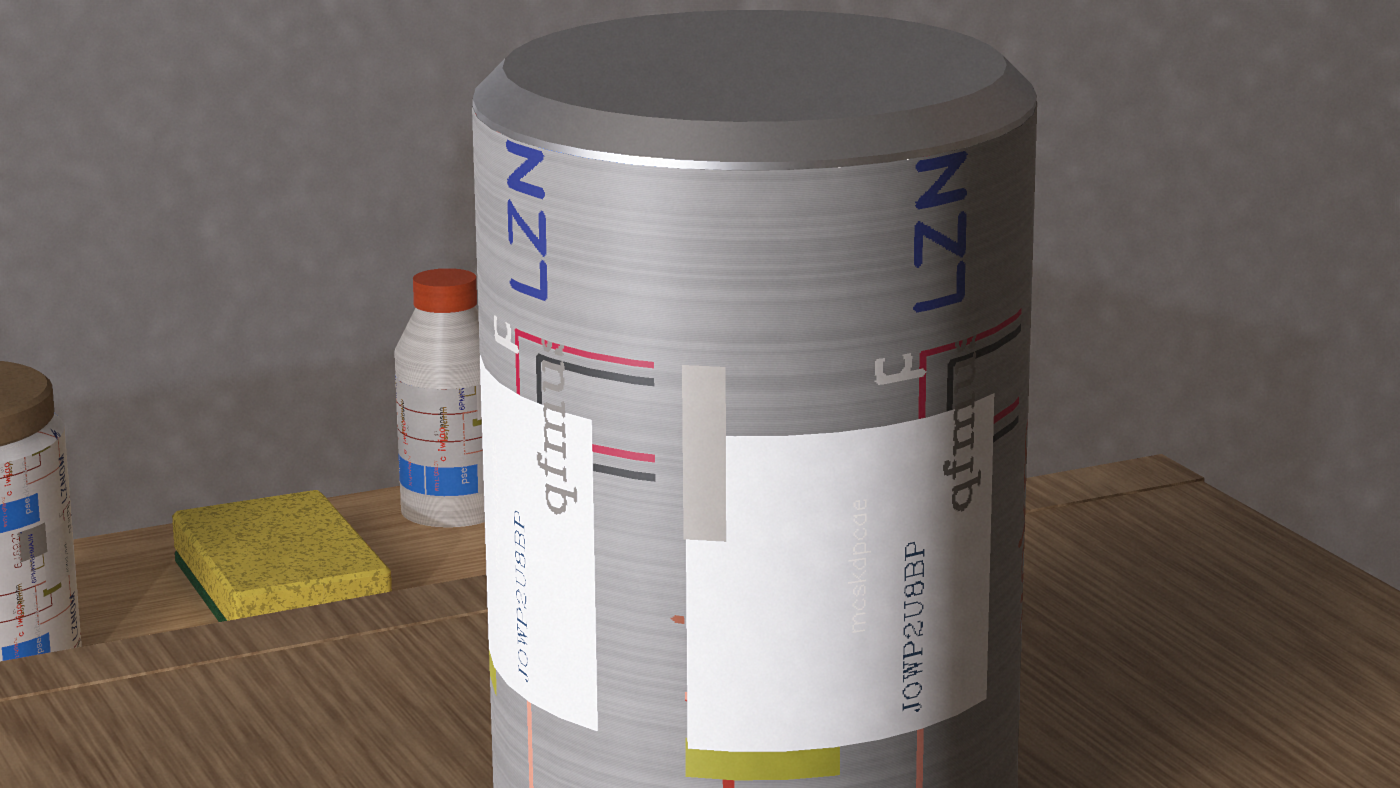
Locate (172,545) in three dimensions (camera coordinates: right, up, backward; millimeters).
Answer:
(-249, -71, -1452)

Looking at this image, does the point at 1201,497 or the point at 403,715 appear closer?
the point at 403,715

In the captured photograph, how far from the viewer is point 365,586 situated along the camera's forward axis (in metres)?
1.352

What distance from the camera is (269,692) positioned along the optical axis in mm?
482

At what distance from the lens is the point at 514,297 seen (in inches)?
15.49

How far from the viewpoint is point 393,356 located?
2.777m

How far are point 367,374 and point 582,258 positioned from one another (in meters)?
2.407

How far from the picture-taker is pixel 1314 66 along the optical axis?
312.2cm

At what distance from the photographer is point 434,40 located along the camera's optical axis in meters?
2.705

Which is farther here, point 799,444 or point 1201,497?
point 1201,497

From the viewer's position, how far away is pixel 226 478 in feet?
8.997

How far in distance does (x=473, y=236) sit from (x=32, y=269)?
400 mm

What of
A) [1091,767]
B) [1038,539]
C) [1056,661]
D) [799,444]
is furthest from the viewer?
[1038,539]

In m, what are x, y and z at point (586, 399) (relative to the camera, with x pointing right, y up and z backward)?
(-0.014, -0.001, -0.388)

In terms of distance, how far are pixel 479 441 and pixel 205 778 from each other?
1.011 meters

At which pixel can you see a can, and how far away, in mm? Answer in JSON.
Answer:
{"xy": [755, 402], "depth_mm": 380}

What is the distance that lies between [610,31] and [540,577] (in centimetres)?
7.7

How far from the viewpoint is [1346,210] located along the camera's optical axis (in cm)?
319.3
